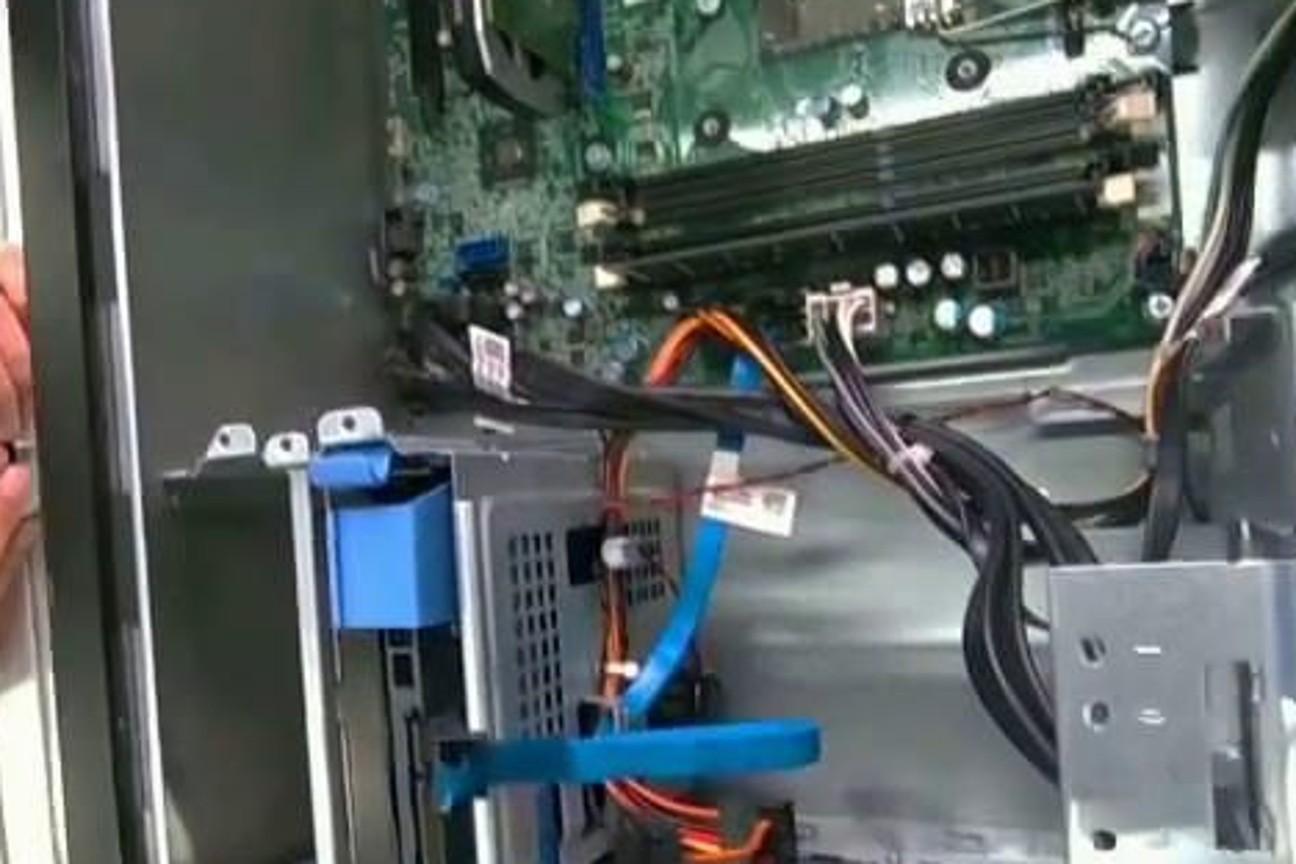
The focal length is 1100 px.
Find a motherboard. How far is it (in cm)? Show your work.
Location: (774, 78)
Edges: (389, 105), (1164, 105)
Size in pixels = 1164 - 389 = 775 px
True size ≈ 24.7 cm
Distance from the camera = focal length * true size / size in pixels = 1100 * 24.7 / 775 = 35.1 cm
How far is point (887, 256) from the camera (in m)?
0.32
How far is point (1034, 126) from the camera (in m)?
0.30
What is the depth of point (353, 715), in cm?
25.0
